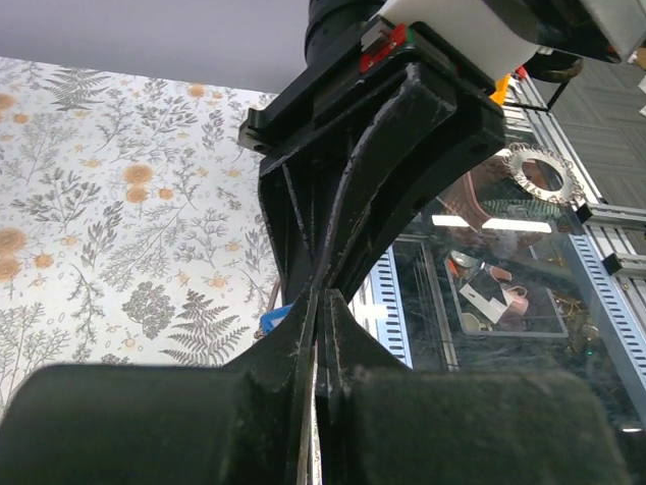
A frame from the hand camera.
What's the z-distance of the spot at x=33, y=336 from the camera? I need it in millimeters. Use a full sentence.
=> Measured from the camera, the spot at x=33, y=336 is 424 mm away.
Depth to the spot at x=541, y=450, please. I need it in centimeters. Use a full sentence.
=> From the viewpoint of this photo, the spot at x=541, y=450 is 2.9 cm away.
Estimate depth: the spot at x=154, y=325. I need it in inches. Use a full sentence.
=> From where the picture was taken, the spot at x=154, y=325 is about 17.9 in away.
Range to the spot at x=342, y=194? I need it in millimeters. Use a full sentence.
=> The spot at x=342, y=194 has a depth from the camera of 151 mm.
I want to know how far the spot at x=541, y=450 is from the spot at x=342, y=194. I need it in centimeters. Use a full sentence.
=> distance from the spot at x=541, y=450 to the spot at x=342, y=194 is roughly 12.7 cm
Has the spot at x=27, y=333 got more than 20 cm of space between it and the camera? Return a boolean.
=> True
